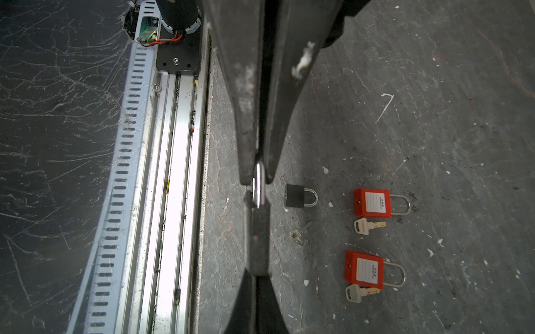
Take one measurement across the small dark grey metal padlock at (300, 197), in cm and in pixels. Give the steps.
True size ≈ 3.0 cm
Opposite edges: (300, 207), (302, 186)
Size in the image = √((302 - 300)² + (207 - 186)²) = 21 px
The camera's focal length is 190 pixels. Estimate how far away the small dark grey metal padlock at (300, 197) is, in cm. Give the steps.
Distance = focal length × true size / size in the image = 190 × 3.0 / 21 = 27.1 cm
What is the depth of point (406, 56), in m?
0.37
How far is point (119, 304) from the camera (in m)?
0.25
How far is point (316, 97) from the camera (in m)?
0.34
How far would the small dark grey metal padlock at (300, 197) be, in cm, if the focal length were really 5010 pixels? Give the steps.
Distance = focal length × true size / size in the image = 5010 × 3.0 / 21 = 715.7 cm
